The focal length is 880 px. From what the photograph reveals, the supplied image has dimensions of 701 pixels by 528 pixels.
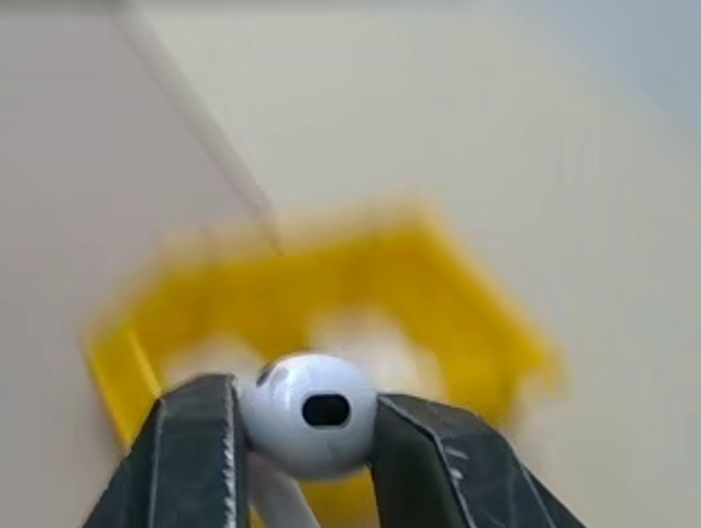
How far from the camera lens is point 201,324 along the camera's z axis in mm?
377

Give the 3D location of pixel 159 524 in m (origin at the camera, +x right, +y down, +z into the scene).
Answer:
(-0.014, 0.019, 0.063)

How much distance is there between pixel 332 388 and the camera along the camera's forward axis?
9.5 cm

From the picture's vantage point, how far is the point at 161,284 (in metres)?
0.365

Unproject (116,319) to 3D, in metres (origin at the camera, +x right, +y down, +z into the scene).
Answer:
(-0.091, 0.021, 0.333)

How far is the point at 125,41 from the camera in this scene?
0.595m

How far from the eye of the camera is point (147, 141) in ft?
1.670

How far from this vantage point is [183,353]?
0.365 m

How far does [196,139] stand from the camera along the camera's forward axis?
524 millimetres

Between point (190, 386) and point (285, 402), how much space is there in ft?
0.037

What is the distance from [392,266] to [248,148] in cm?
14.7

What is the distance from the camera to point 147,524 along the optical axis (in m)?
0.063

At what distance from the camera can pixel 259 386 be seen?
0.097 m

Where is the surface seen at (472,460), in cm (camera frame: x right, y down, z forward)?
(1.0, 1.7, 7.4)
